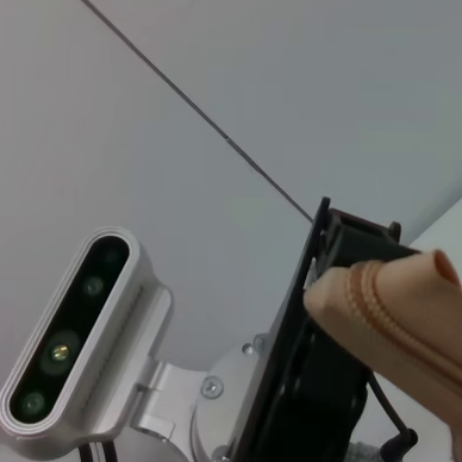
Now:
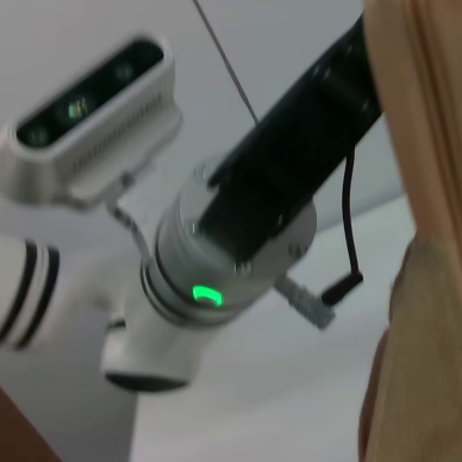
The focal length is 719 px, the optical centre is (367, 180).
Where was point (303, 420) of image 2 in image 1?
out of view
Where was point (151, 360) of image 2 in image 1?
out of view
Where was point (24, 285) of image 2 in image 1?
out of view
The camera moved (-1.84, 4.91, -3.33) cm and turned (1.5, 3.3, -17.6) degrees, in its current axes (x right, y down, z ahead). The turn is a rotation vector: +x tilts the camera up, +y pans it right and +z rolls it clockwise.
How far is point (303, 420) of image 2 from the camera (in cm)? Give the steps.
Same point in image 1: out of view, so can't triangulate
Depth ≈ 53.4 cm
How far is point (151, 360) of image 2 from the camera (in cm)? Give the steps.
Same point in image 1: out of view, so can't triangulate
Depth ≈ 33.7 cm
